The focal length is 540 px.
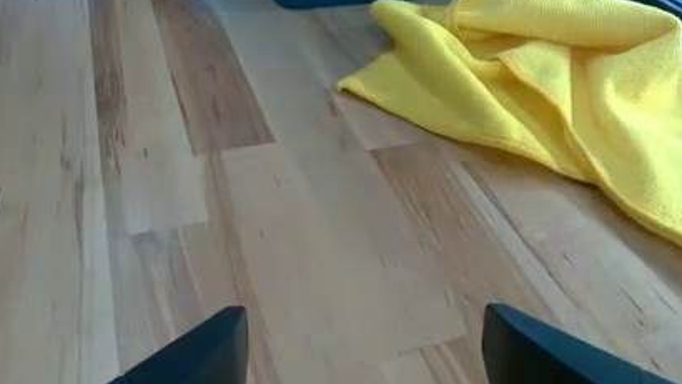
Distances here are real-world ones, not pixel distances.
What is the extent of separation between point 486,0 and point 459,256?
0.639ft

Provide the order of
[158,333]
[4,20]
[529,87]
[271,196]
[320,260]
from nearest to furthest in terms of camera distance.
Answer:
[158,333]
[320,260]
[271,196]
[529,87]
[4,20]

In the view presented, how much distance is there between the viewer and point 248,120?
0.985 ft

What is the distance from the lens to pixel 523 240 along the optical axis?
0.807 ft

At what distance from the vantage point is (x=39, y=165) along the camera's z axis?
258mm

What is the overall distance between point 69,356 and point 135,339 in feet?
0.07

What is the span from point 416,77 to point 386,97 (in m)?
0.03

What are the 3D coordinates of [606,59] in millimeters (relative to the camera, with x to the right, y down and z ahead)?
(158, -79, 335)

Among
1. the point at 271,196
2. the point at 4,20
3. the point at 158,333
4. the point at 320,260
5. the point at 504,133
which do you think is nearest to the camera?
the point at 158,333

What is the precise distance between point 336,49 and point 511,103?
4.86 inches

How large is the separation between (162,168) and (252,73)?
10.2 cm

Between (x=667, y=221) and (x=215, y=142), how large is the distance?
222mm

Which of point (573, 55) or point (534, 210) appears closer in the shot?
point (534, 210)

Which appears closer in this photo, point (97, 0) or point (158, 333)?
point (158, 333)

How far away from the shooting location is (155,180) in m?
0.26

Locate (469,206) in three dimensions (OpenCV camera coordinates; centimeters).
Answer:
(6.1, 0.8, 26.1)

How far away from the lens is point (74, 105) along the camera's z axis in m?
0.30

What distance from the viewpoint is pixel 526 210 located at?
0.26 meters

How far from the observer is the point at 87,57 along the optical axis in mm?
337

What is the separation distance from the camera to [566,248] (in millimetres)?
245

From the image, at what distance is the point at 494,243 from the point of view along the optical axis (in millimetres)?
243

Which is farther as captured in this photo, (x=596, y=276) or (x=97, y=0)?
(x=97, y=0)

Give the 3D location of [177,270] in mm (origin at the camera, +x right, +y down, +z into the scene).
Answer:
(-67, 32, 216)
